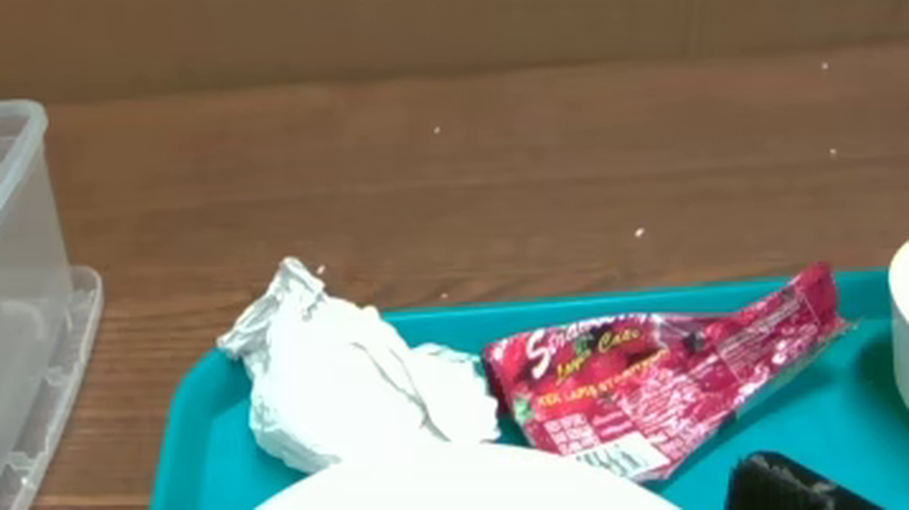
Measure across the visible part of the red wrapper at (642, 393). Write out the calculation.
True span ≈ 11.2 cm
Edges: (517, 423), (814, 354)
Span in pixels = √((814 - 517)² + (423 - 354)²) = 305 px
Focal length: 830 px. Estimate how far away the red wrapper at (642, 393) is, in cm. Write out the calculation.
Distance from the camera = focal length · true span / span in pixels = 830 · 11.2 / 305 = 30.5 cm
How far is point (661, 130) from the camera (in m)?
0.505
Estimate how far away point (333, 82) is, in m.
0.619
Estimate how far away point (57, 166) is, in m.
0.549
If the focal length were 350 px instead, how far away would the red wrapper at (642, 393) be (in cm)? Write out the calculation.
Distance from the camera = focal length · true span / span in pixels = 350 · 11.2 / 305 = 12.9 cm
